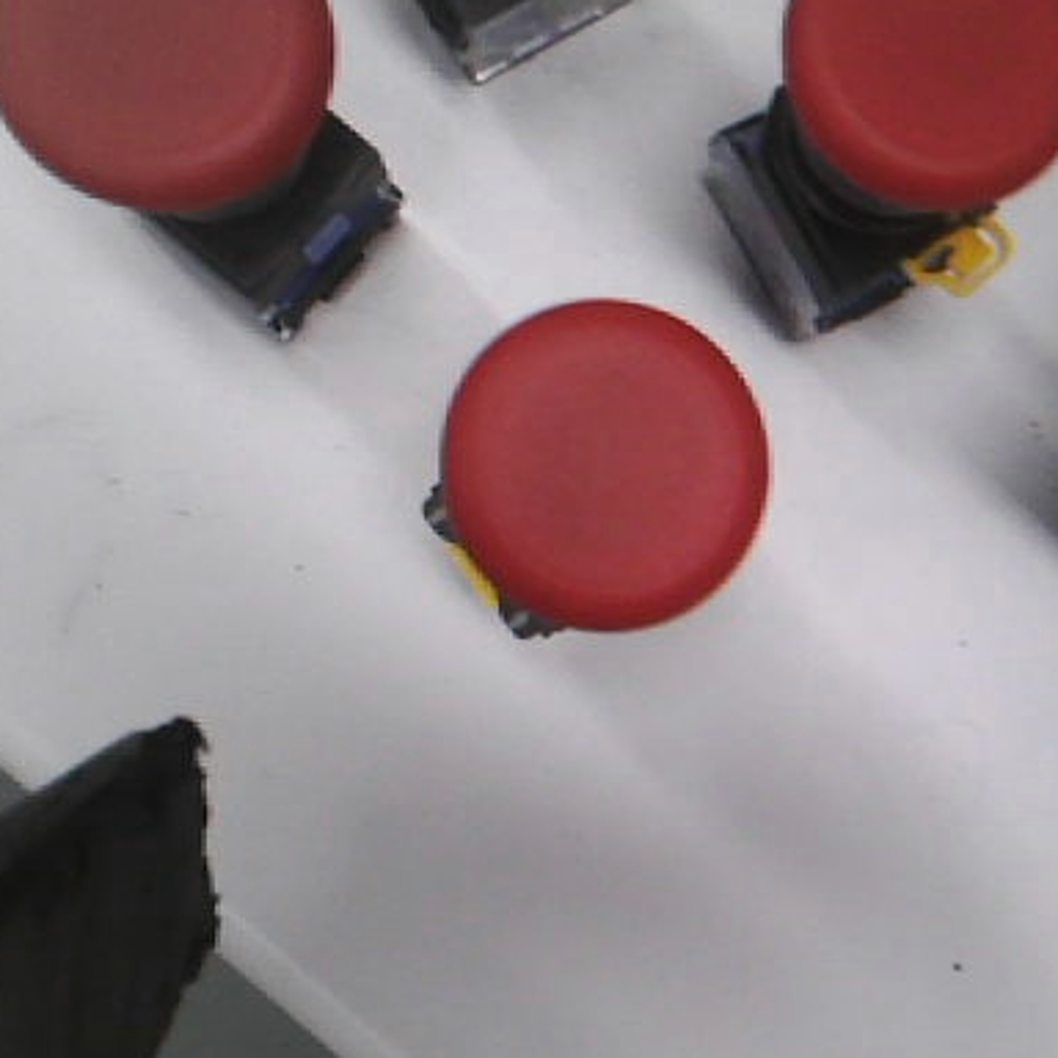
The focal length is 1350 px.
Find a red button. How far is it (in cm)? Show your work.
Position in the image: (604, 444)
Edges: (489, 348), (720, 580)
Span in pixels = √((720 − 489)² + (580 − 348)²) = 327 px
Real span ≈ 3.8 cm
Depth = focal length × real span ÷ span in pixels = 1350 × 3.8 ÷ 327 = 15.7 cm
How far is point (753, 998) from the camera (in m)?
0.224
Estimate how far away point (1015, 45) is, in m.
0.164
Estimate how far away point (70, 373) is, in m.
0.218
